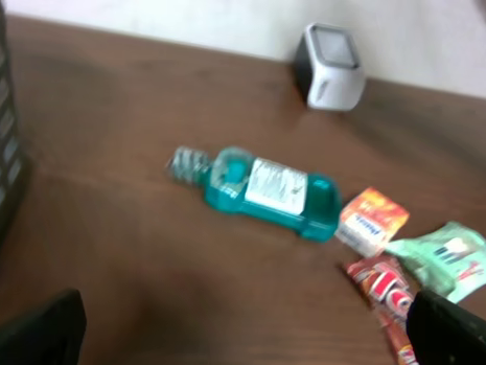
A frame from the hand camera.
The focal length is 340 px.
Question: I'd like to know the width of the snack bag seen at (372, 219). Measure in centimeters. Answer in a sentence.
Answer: For the snack bag seen at (372, 219), the width is 5.3 centimeters.

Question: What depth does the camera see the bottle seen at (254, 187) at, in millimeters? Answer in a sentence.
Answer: Along the camera's viewing axis, the bottle seen at (254, 187) is 330 millimeters out.

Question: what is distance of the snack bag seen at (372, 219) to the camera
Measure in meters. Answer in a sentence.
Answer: In camera coordinates, the snack bag seen at (372, 219) has a depth of 0.348 meters.

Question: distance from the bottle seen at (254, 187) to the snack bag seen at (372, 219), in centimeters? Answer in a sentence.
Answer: The 3D distance between the bottle seen at (254, 187) and the snack bag seen at (372, 219) comes to 12.7 centimeters.

